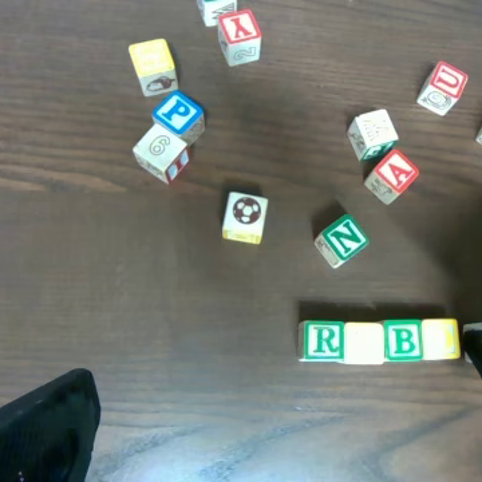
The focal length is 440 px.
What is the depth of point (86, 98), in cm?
36.3
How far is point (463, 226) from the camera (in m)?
0.39
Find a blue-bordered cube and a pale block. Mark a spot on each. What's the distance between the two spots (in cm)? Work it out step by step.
Blue-bordered cube: pixel (177, 114), depth ≈ 33.9 cm
Pale block: pixel (374, 138), depth ≈ 36.3 cm
Difference across the image ≈ 15.8 cm
Depth difference = 36.3 − 33.9 = 2.4 cm
Total distance = √(difference across the image² + depth difference²) = √(15.8² + 2.4²) = 16.0 cm
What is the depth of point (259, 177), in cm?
37.0
